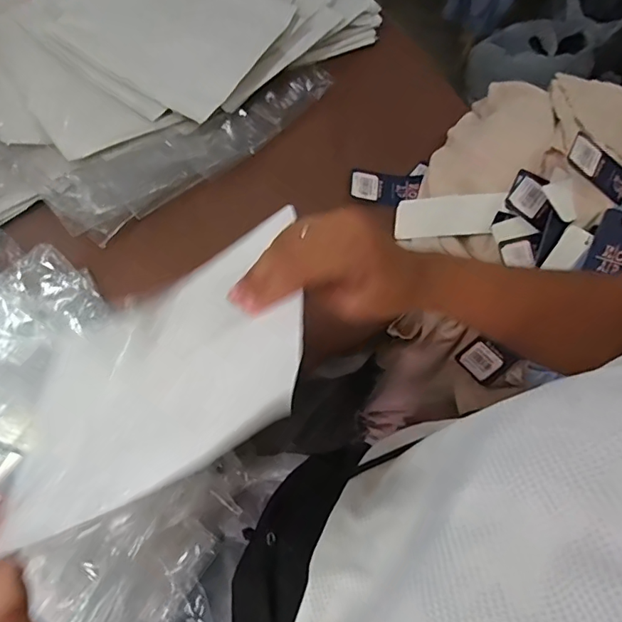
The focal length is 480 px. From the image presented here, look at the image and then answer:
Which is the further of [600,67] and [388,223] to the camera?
[600,67]

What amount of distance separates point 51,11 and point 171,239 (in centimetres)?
33.9

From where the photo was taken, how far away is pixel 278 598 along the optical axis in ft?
1.140

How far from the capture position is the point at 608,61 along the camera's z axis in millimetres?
1734

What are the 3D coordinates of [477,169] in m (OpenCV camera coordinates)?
(0.190, -0.163, 0.593)

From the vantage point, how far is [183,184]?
1.873 ft

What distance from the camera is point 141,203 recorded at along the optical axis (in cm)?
54.4

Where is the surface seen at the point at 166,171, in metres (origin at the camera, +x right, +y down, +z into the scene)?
(-0.173, -0.164, 0.566)

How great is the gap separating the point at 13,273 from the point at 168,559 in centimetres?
35.0

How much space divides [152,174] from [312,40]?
0.285 meters

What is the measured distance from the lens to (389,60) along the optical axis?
27.70 inches

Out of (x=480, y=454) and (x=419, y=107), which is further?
(x=419, y=107)

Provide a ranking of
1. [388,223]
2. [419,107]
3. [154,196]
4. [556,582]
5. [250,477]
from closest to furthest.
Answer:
[556,582]
[250,477]
[154,196]
[388,223]
[419,107]

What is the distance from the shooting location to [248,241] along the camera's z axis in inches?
14.94

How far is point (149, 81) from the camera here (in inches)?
23.64

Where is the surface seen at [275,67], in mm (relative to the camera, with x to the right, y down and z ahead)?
(-50, -315, 645)

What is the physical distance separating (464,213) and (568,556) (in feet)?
1.478

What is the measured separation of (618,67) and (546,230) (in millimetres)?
1543

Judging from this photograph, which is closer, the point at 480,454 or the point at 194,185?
the point at 480,454

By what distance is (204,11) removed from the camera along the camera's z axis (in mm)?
655

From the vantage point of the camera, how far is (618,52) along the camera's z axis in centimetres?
168.3

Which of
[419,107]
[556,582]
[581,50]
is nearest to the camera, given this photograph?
[556,582]
